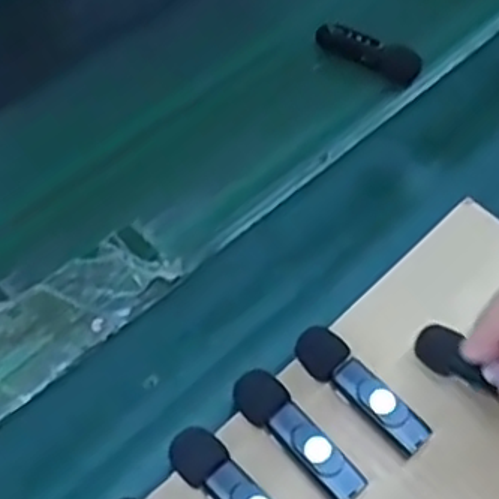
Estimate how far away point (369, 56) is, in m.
0.489
